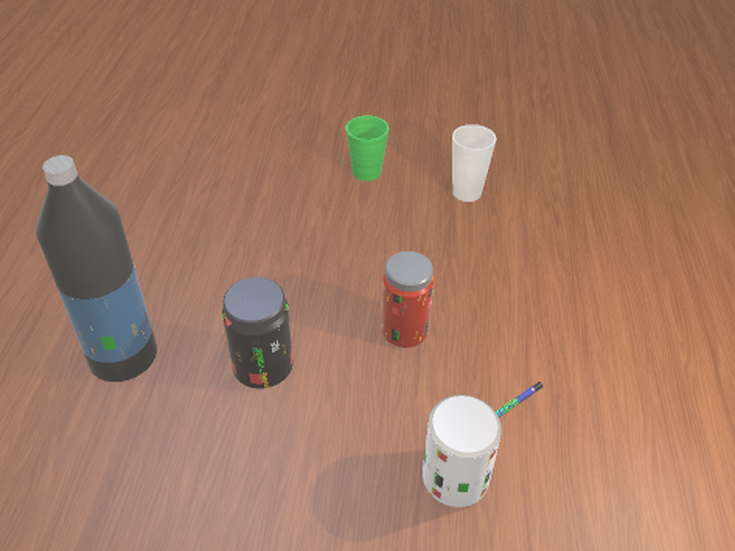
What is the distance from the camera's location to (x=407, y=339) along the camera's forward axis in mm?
960

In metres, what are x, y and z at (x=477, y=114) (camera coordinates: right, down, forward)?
(0.202, -0.297, 1.351)

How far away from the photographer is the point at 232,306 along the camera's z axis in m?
0.85

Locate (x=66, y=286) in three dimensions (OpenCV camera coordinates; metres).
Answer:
(-0.332, 0.011, 0.812)

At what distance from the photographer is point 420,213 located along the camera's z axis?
1161mm

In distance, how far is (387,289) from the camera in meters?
0.91

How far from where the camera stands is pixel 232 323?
85.6 cm

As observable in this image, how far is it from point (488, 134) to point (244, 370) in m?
0.52

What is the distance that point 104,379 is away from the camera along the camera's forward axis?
0.93 meters

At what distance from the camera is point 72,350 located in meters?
0.97

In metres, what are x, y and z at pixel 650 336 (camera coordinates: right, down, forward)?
(0.372, 0.078, 0.999)

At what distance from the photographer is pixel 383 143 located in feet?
3.81

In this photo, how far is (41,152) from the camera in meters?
1.26
